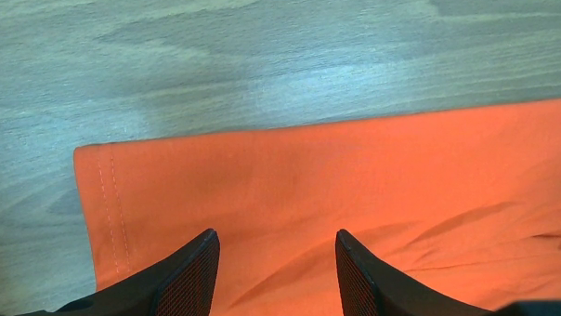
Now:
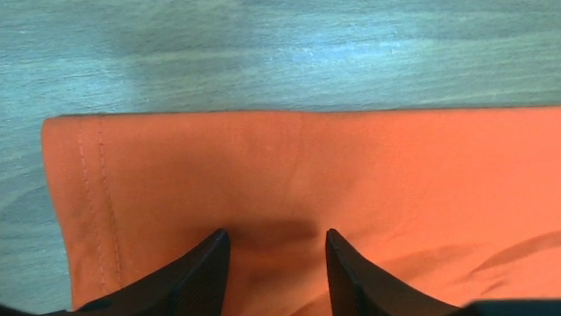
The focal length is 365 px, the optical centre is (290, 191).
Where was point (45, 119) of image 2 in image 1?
[80, 140]
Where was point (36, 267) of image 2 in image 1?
[74, 246]
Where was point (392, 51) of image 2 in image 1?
[322, 76]
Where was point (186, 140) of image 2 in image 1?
[176, 149]
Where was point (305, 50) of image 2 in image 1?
[256, 81]
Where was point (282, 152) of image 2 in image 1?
[247, 154]
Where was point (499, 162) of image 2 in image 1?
[421, 152]
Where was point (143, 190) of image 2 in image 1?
[148, 186]
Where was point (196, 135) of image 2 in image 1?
[183, 145]
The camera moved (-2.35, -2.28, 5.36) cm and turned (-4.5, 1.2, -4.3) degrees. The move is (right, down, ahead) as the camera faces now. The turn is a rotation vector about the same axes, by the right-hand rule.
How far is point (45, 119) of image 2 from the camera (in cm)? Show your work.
Same point in image 1: (80, 140)
Lens distortion: small
Without the rotation = (80, 140) rotated by (4.5, -1.2, 4.3) degrees = (72, 93)
Parallax in x = 72 - 45 = 27 px
Pixels from centre = 72 - 290 = -218 px
Depth = (focal length · move right - pixels from centre · move ahead) / parallax = (365 · (-2.35) - (-218) · 5.36) / 27 = (-857.75 - (-1168.48)) / 27 = 310.73 / 27 = 11.5 cm
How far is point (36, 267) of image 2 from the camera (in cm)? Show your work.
Same point in image 1: (74, 246)
Lens distortion: small
Without the rotation = (74, 246) rotated by (4.5, -1.2, 4.3) degrees = (63, 201)
Parallax in y = 201 - 267 = -66 px
Pixels from centre = 201 - 191 = 10 px
Depth = (focal length · move down - pixels from centre · move ahead) / parallax = (365 · (-2.28) - 10 · 5.36) / (-66) = (-832.2 - 53.6) / (-66) = -885.8 / (-66) = 13.4 cm
